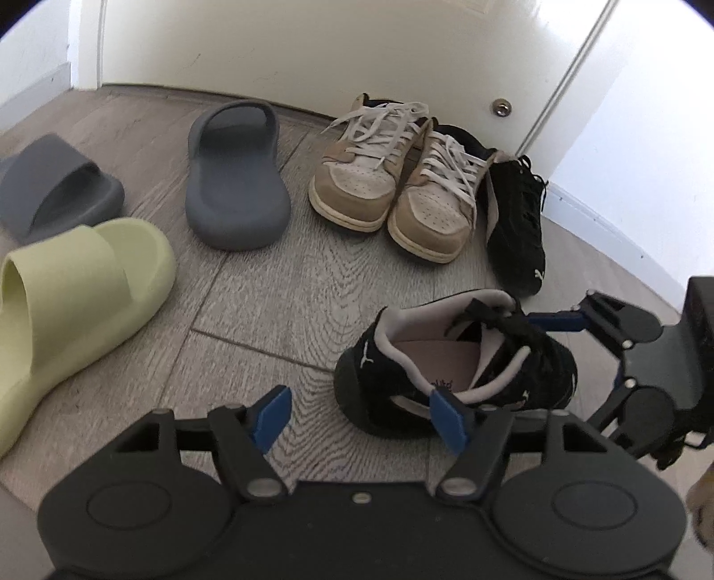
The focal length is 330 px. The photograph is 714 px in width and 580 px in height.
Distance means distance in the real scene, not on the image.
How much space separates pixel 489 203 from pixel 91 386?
45.8cm

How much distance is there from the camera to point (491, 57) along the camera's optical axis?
343 mm

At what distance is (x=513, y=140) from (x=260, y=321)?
0.459m

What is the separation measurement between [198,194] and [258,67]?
29.7 cm

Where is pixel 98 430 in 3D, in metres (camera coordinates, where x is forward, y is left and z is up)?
(0.152, 0.172, -0.079)

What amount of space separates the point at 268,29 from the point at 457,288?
0.448 m

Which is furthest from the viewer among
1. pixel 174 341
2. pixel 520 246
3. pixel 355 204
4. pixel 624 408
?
pixel 520 246

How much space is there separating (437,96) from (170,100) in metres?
0.423

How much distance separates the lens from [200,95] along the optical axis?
0.416 metres

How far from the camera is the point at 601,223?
515mm

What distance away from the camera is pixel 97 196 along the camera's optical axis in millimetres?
212

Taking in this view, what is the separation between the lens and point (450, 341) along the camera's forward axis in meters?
0.210

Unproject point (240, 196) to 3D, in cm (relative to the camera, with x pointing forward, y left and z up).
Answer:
(26.9, 11.1, 9.9)

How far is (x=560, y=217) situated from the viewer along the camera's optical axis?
0.525 meters

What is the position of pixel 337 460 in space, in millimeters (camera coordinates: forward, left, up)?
(203, 18, -100)

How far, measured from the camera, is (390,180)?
330mm

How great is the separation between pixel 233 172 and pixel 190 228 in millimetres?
73

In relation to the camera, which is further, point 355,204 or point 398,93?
point 398,93

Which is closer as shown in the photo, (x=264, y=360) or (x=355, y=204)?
(x=264, y=360)

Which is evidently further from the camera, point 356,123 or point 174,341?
point 356,123

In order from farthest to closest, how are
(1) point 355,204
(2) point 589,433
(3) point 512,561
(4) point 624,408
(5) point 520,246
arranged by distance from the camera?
(5) point 520,246 → (1) point 355,204 → (4) point 624,408 → (2) point 589,433 → (3) point 512,561

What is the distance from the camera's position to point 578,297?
419 millimetres

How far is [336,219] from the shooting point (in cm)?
30.2
